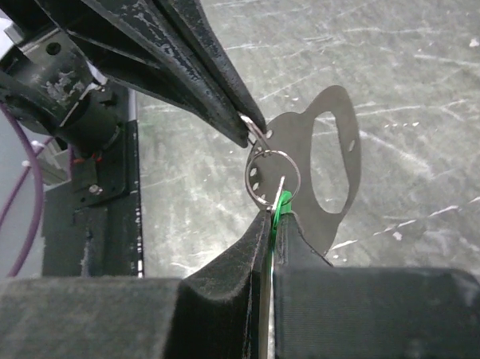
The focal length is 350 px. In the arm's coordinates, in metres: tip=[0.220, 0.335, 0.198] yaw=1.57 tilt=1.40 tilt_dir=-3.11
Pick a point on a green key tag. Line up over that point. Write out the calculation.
Green key tag: pixel (283, 200)
Where the gripper would land: (329, 301)
Gap right in the image ≈ 0.004 m
Gap up in the image ≈ 0.004 m
Image right, in the arm's axes = (cos(yaw), sin(yaw)) = (cos(1.57), sin(1.57)) = (0.001, 1.000)
Image up, in the arm's axes = (-sin(yaw), cos(yaw)) = (-1.000, 0.001)
Move = gap right × image right + gap up × image up = 0.004 × (0.001, 1.000) + 0.004 × (-1.000, 0.001) = (-0.004, 0.004) m
Goal = tip + move = (0.220, 0.335) + (-0.004, 0.004) = (0.216, 0.339) m
Distance to move = √((-0.004)² + 0.004²) = 0.006 m
Lined up already (within 0.02 m)? 0.006 < 0.02, so yes
